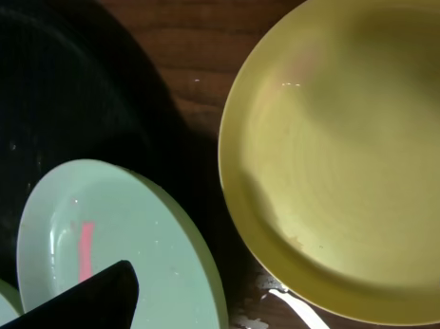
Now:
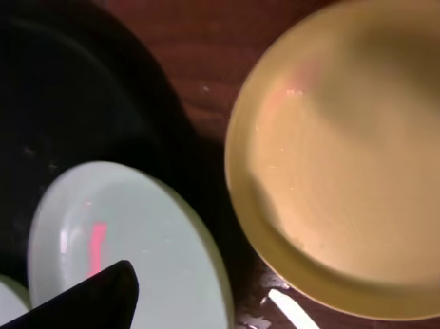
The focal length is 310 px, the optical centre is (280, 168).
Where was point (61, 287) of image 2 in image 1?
[52, 289]
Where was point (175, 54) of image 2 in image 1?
[163, 43]
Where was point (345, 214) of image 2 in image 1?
[345, 213]
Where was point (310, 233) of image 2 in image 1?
[308, 233]
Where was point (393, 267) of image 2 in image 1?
[396, 269]
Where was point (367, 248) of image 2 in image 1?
[368, 249]
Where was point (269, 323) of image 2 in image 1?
[266, 325]
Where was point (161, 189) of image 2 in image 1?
[148, 188]
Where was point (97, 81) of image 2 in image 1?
[82, 72]
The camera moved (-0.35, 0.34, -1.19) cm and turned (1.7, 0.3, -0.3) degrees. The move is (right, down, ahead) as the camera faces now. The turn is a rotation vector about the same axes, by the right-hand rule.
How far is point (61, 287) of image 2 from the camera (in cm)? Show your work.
Same point in image 1: (52, 289)
Lens distortion: small
Corrected for the turn = (52, 289) rotated by (-1.7, -0.3, 0.3) degrees = (46, 299)
Disparity in x = 46 - 61 = -15 px
Pixels from centre = 46 - 280 = -234 px
Depth = (focal length * move right - pixels from centre * move ahead) / disparity = (310 * (-0.35) - (-234) * (-1.19)) / (-15) = (-108.5 - 278.46) / (-15) = -386.96 / (-15) = 25.8 cm
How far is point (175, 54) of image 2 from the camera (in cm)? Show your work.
Same point in image 1: (163, 43)
Lens distortion: small
Corrected for the turn = (163, 43) rotated by (-1.7, -0.3, 0.3) degrees = (163, 53)
Disparity in x = 163 - 175 = -12 px
Pixels from centre = 163 - 280 = -117 px
Depth = (focal length * move right - pixels from centre * move ahead) / disparity = (310 * (-0.35) - (-117) * (-1.19)) / (-12) = (-108.5 - 139.23) / (-12) = -247.73 / (-12) = 20.6 cm
